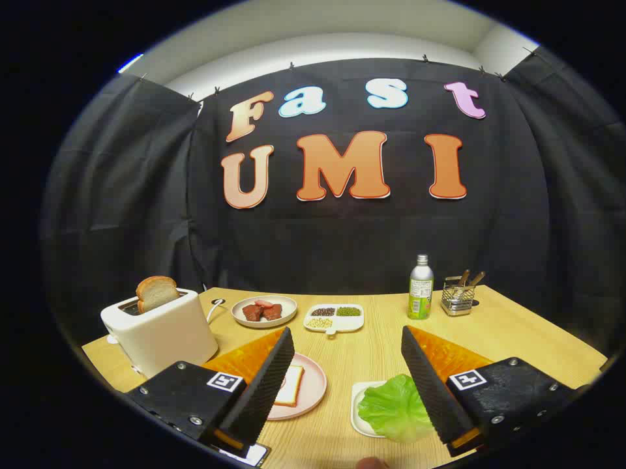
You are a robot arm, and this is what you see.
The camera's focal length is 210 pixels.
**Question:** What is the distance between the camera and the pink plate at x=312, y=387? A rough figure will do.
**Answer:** ~269 mm

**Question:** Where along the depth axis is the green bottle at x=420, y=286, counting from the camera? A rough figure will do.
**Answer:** ~474 mm

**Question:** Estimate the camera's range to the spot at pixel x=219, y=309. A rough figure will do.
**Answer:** ~643 mm

